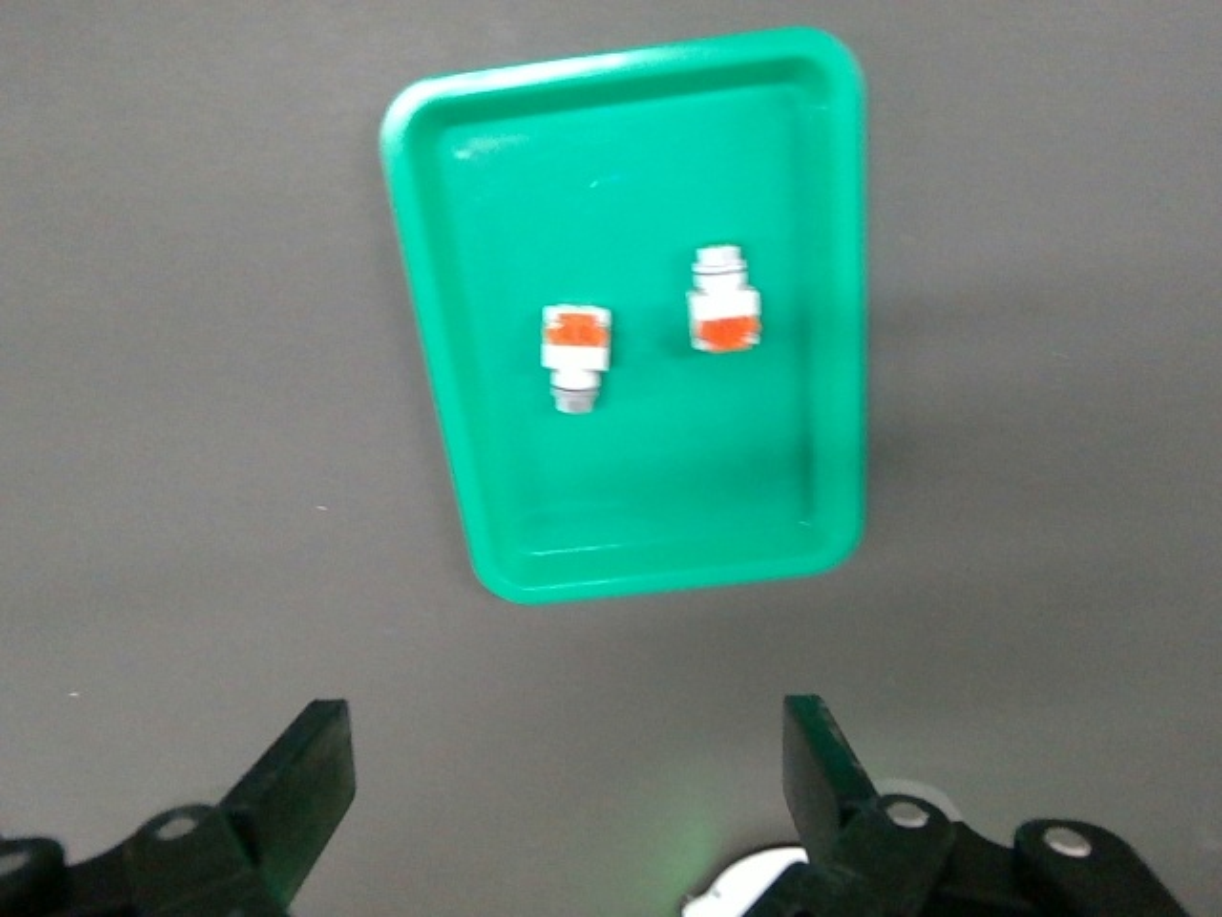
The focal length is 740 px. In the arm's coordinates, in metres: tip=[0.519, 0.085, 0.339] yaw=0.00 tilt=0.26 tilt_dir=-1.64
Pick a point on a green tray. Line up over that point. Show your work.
Green tray: at (650, 554)
Spot straight below the gripper: (609, 382)
Error right in the image: about 0.026 m
Error up in the image: about -0.123 m
Image right, in the arm's axes = (cos(yaw), sin(yaw)) = (cos(0.00), sin(0.00)) = (1.000, 0.000)
Image up, in the arm's axes = (-sin(yaw), cos(yaw)) = (0.000, 1.000)
Move = error right * image right + error up * image up = 0.026 * (1.000, 0.000) + (-0.123) * (0.000, 1.000) = (0.026, -0.123) m
New position = tip + move = (0.519, 0.085) + (0.026, -0.123) = (0.545, -0.038) m
Distance to move = sqrt(0.026^2 + (-0.123)^2) = 0.126 m
Lined up before the move (within 0.02 m)? 0.126 >= 0.02, so no
